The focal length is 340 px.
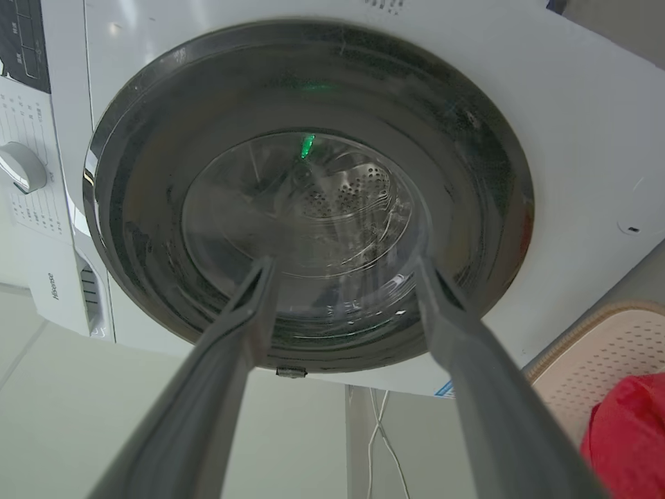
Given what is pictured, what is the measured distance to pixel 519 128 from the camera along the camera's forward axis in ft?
1.172

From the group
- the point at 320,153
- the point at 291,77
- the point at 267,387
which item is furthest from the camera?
the point at 267,387

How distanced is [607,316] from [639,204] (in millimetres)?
165

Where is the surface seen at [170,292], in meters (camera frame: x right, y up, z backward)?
(-0.214, -0.057, -0.455)

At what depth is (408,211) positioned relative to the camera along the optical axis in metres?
0.427

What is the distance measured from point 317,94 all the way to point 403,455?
113.5cm

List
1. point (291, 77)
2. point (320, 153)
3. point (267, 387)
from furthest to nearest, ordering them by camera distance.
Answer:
point (267, 387) → point (320, 153) → point (291, 77)

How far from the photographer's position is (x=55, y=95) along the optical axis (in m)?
0.336

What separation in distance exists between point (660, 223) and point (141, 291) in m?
0.706

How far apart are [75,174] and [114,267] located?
11.3 centimetres

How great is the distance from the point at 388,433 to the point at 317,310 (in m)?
0.876

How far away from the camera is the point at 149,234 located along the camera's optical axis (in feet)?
1.310

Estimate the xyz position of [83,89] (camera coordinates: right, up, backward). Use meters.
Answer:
(-0.245, 0.157, -0.332)

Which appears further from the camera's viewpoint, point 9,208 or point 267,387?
point 267,387

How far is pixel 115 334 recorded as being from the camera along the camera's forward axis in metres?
0.542

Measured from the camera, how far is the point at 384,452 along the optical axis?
119.9 centimetres

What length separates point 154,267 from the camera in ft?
1.402

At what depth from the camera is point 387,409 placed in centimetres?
124.6

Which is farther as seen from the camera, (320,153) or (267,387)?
(267,387)

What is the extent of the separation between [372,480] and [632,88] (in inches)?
54.15

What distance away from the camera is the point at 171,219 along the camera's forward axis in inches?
15.58

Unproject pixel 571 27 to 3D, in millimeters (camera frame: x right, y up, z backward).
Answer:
(222, 207, -300)

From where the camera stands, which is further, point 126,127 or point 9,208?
point 9,208
